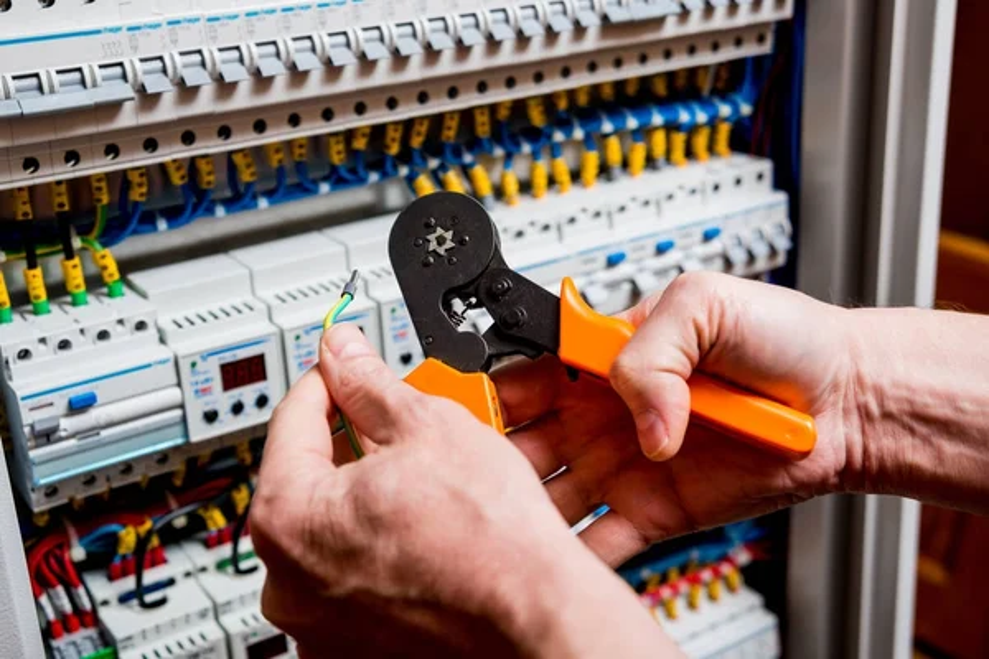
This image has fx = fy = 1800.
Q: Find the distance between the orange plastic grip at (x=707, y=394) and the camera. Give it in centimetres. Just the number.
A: 66.1
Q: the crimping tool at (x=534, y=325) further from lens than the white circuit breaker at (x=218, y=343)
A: no
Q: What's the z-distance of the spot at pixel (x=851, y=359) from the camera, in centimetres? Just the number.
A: 73.7
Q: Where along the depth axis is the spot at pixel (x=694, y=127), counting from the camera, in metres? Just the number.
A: 0.971
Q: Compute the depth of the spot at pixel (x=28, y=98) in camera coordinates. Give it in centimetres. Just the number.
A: 69.3
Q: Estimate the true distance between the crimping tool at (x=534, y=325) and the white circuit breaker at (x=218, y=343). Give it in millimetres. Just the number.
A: 166
